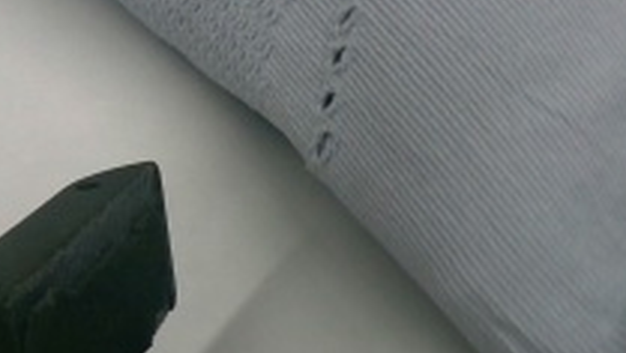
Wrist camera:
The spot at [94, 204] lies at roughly 8.5 centimetres from the camera.
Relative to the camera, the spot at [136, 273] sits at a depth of 8.8 centimetres.
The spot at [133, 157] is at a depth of 13.4 centimetres.
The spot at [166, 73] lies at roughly 14.7 centimetres from the camera.
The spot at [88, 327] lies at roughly 7.5 centimetres from the camera.
